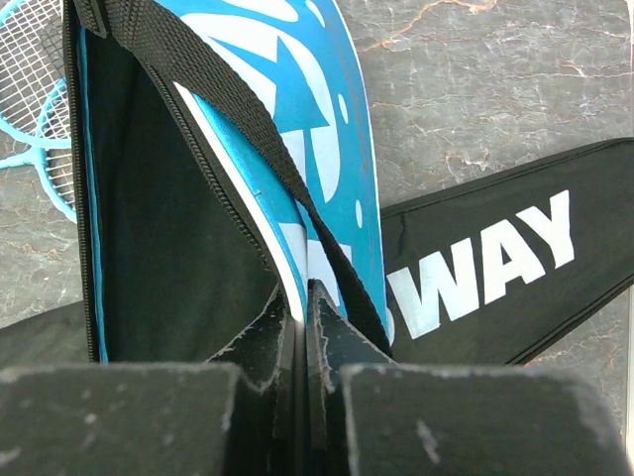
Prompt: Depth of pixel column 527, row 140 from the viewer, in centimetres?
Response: Around 38.2 centimetres.

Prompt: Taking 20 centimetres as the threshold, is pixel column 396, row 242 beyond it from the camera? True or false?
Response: True.

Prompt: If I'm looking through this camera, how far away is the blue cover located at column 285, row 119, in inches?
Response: Around 6.5 inches.

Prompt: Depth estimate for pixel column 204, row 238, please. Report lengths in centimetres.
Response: Around 25.5 centimetres.

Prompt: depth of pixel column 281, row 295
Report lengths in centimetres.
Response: Around 12.1 centimetres.

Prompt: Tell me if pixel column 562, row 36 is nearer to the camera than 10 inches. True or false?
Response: False.

